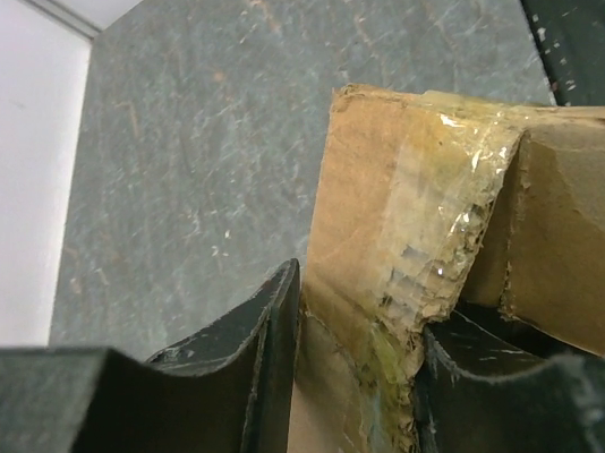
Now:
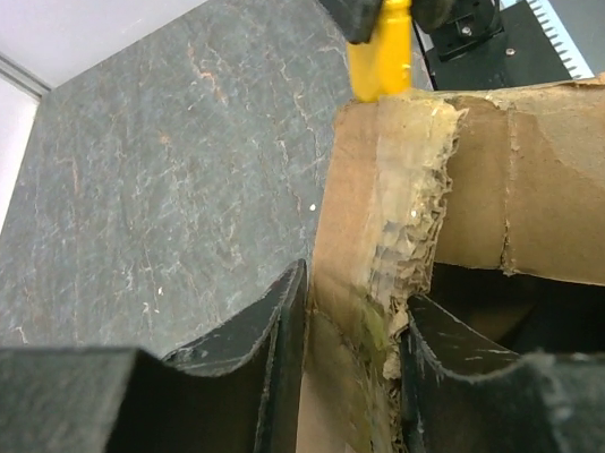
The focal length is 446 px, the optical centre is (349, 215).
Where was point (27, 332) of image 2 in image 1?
[107, 274]
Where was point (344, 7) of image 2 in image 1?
moved
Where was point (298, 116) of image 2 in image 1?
[360, 42]
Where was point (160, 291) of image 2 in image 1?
[227, 235]
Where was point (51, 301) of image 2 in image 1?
[125, 245]
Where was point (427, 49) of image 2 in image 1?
out of view
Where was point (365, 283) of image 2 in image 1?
moved
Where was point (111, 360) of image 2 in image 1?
on the gripper
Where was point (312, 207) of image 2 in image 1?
hidden
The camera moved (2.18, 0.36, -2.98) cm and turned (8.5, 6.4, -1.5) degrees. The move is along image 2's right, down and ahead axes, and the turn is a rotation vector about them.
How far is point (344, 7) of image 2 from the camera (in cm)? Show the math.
In image 1: it moved, so can't triangulate
Depth ≈ 9.5 cm
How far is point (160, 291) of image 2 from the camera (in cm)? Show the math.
In image 1: (227, 235)
Lens distortion: small
With the camera's turn undone = (227, 235) rotated by (-8.5, -6.4, 1.5) degrees = (167, 300)
Disparity in y = 300 - 291 = 9 px, too small to triangulate
Depth ≈ 50.0 cm
